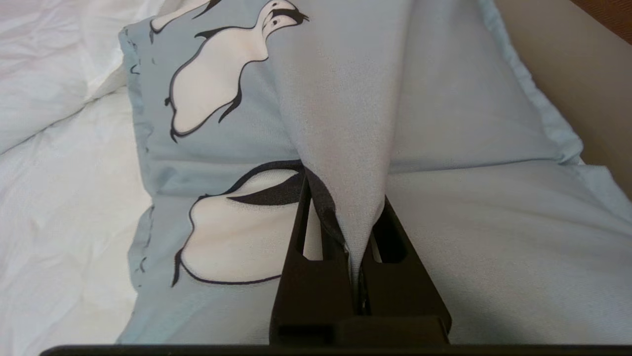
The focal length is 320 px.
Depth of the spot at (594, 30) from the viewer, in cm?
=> 38.5 cm
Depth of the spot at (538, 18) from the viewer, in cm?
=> 46.5 cm
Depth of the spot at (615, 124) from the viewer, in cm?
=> 40.9 cm
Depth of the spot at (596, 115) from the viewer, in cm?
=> 43.2 cm
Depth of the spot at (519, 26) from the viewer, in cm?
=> 49.6 cm
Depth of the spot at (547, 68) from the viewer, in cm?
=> 48.4 cm
